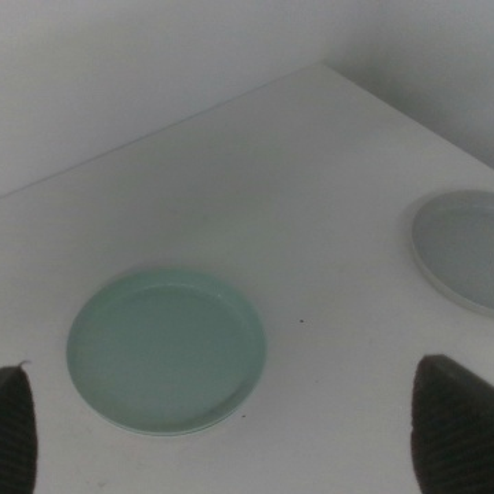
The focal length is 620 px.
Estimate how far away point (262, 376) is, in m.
0.58
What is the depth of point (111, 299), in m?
0.63
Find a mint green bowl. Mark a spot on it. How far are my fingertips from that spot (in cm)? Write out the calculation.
Where the fingertips would meet: at (229, 399), depth ≈ 11.9 cm
Mint green bowl: at (168, 347), depth ≈ 59.1 cm
Forward = object depth - fingertip depth = 59.1 - 11.9 = 47.2 cm
Right of the fingertips ≈ -4.4 cm
Down from the fingertips ≈ 6.5 cm
Total distance = √(forward² + right² + down²) = √(47.2² + (-4.4)² + 6.5²) = 47.8 cm
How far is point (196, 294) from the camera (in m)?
0.64
